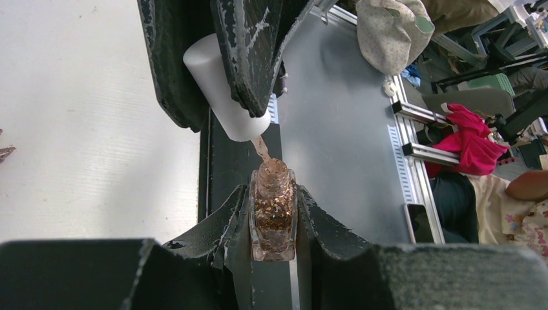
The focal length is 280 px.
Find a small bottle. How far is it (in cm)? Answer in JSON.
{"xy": [273, 185], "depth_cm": 12.1}
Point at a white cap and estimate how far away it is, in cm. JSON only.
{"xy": [244, 127], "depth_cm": 8.9}
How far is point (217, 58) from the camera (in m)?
0.07
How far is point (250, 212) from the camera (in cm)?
11.9
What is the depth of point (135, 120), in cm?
39.5
